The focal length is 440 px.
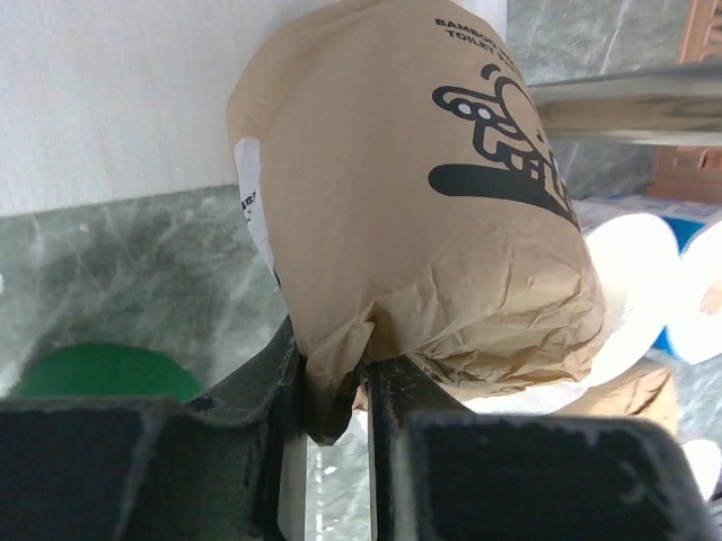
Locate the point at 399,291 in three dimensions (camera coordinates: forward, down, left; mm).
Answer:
(101, 4, -9)

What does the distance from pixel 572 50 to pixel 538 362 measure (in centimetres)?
30.4

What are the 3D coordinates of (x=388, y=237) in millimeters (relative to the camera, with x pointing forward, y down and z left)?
(106, -9, -7)

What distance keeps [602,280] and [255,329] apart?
0.709 feet

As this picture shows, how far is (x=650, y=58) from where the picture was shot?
36.0 centimetres

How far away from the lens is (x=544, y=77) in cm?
32.7

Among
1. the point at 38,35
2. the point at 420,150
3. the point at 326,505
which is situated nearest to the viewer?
the point at 420,150

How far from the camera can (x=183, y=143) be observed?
0.191 metres

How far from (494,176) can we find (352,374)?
63 millimetres

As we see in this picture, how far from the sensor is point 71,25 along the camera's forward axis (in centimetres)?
16.6

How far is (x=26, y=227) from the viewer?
0.231 m

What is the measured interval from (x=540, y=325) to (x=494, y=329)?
0.49 inches

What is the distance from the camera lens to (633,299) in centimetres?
26.2

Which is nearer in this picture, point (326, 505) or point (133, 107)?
point (133, 107)

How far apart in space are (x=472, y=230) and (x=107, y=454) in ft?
0.292

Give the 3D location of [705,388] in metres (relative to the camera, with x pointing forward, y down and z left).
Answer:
(0.544, 0.143, -0.431)

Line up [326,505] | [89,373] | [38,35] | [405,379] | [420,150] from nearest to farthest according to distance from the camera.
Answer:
1. [405,379]
2. [420,150]
3. [38,35]
4. [89,373]
5. [326,505]

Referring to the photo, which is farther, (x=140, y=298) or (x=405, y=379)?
(x=140, y=298)

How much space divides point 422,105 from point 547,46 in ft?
0.853

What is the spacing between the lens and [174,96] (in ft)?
0.607

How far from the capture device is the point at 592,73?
343 mm

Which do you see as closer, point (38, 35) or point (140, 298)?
point (38, 35)

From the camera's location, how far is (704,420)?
566 mm
